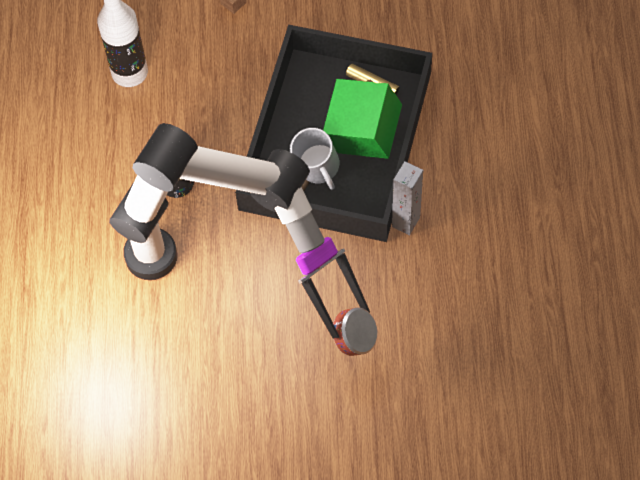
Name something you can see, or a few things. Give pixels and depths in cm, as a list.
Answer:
- can (355, 331): 276.2 cm
- box (363, 118): 295.2 cm

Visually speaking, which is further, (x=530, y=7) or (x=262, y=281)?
(x=530, y=7)

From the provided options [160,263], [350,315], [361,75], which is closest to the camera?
[350,315]

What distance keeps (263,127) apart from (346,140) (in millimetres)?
184

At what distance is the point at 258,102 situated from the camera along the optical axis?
3.14 meters

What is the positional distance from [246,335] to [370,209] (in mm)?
356

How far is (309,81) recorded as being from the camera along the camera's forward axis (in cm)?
315.9

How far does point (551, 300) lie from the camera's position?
9.602ft

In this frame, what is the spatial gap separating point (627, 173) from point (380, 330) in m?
0.59

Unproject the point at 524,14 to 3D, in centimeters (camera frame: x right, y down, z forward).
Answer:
(42.8, -47.1, 322.4)

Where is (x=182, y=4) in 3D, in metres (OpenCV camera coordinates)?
(-0.291, -0.498, 3.258)

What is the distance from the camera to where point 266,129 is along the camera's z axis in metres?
3.09

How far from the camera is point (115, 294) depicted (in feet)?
9.70

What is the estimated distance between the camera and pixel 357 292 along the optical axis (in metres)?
2.80

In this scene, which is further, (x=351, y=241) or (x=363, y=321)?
(x=351, y=241)

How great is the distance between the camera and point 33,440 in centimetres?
282.7

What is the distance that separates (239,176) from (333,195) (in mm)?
442

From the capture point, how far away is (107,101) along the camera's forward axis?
3.15 metres
